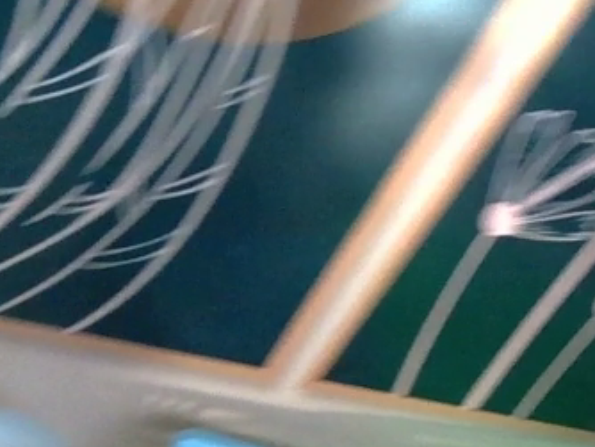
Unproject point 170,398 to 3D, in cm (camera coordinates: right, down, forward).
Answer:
(-8.6, 11.8, 47.0)

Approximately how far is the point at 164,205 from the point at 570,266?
0.282 m

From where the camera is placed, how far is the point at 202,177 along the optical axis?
0.377m

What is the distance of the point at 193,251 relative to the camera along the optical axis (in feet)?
1.329

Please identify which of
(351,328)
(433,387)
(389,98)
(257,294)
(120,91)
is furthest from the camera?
(433,387)

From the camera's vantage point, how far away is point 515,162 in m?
0.418

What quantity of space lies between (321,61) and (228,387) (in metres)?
0.236

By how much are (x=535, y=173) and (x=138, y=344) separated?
0.872ft

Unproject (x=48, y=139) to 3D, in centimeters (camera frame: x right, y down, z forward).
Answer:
(-12.0, -4.0, 34.6)

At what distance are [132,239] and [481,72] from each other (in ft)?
0.686

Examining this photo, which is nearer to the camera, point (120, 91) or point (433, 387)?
point (120, 91)

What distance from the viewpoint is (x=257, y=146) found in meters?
0.374

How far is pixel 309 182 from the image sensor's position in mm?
394

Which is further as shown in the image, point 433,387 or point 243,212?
point 433,387

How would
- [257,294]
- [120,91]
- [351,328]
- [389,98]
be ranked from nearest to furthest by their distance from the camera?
[120,91] → [389,98] → [257,294] → [351,328]

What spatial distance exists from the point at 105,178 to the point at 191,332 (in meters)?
0.123

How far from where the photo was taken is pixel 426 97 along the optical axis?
378 millimetres

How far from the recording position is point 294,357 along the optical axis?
47.6 centimetres

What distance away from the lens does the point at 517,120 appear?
400 millimetres

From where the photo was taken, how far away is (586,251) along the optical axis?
47.7 centimetres

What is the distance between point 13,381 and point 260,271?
0.166 meters

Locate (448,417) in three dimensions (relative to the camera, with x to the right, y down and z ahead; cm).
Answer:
(12.1, 15.6, 55.6)

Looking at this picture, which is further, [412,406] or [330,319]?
[412,406]
